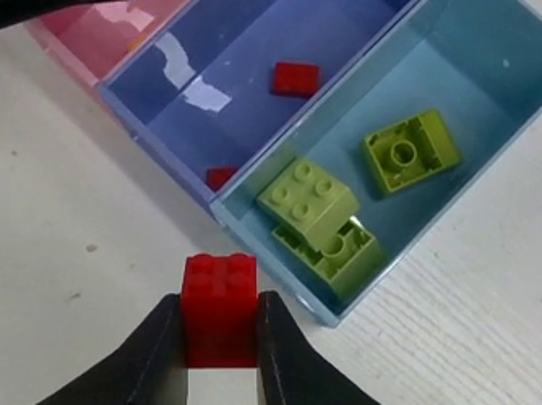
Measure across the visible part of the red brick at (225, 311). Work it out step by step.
Actual size: about 1.5 cm
Edge pixels: (182, 311), (255, 311)
Apparent size = 255 - 182 = 73 px
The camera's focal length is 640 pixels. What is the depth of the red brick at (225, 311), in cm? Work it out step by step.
Depth = focal length * actual size / apparent size = 640 * 1.5 / 73 = 13.2 cm
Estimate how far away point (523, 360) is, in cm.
33.0
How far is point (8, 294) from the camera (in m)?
0.34
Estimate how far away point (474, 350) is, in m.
0.33
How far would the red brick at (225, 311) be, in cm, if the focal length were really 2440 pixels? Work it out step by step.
Depth = focal length * actual size / apparent size = 2440 * 1.5 / 73 = 50.1 cm
